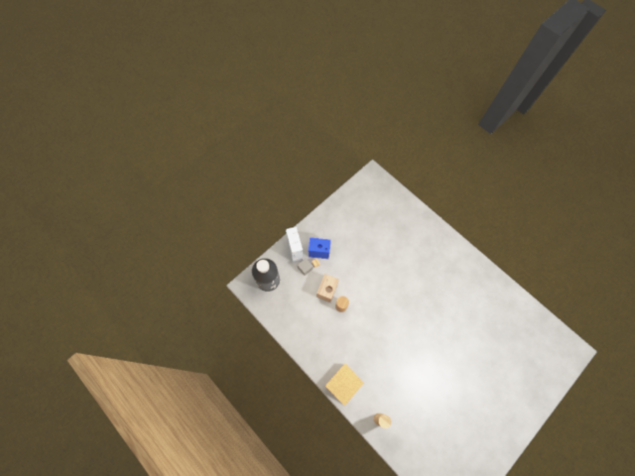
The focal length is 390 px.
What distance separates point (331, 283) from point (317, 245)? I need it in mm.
115 mm
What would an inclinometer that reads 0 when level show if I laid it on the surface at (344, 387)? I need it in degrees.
28 degrees
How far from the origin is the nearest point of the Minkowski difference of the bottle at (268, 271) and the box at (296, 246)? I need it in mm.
55 mm
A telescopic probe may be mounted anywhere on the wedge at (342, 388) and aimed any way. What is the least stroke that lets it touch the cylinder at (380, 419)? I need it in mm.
70 mm
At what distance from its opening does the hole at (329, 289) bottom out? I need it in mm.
22 mm
